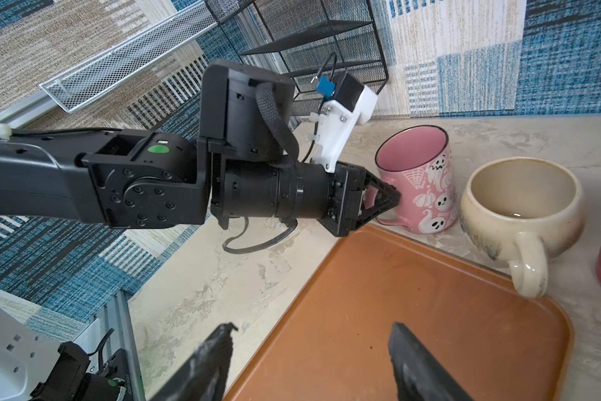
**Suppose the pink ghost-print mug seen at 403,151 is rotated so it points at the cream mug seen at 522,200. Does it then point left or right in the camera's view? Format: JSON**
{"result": "right"}

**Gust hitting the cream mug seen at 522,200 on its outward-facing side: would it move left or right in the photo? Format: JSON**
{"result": "left"}

